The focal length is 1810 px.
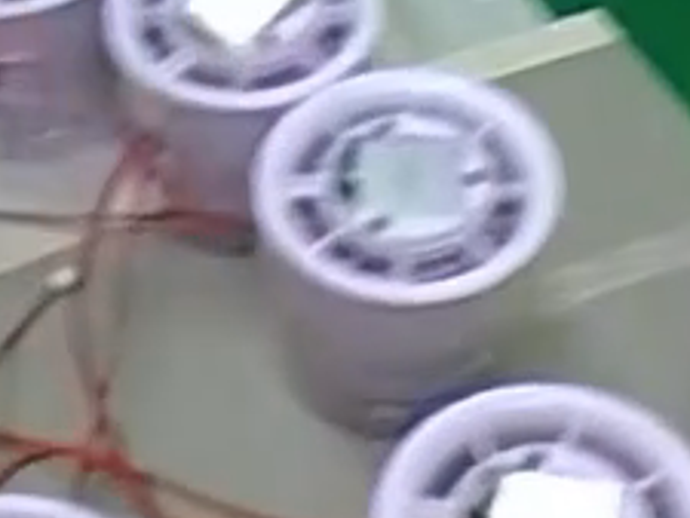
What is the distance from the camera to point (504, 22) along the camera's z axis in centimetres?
47.7

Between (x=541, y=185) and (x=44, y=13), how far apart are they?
11.8 cm

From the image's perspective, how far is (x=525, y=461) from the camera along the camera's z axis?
0.325m

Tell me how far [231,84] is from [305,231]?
0.040 meters

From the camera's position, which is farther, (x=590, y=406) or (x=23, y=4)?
(x=23, y=4)

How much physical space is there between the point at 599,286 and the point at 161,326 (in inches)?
4.01

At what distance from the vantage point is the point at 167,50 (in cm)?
39.4

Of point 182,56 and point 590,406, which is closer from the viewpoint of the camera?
point 590,406

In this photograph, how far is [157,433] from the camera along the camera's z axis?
39.1cm

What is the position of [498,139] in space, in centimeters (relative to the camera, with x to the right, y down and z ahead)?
(3.0, -2.4, 37.2)

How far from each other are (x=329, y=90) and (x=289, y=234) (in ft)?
0.121

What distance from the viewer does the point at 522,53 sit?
0.465 m

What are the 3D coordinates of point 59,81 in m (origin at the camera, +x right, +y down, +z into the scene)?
(-0.067, -0.042, 0.421)

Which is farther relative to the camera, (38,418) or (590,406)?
(38,418)

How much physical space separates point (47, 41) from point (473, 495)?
152 millimetres

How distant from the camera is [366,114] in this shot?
0.375 meters

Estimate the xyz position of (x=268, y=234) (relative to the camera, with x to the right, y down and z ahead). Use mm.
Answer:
(-15, -5, 363)

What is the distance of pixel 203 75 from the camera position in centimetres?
38.3

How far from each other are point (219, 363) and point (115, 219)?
42 mm

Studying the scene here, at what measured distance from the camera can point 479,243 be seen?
35.5 cm

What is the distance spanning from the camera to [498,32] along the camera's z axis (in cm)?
47.5
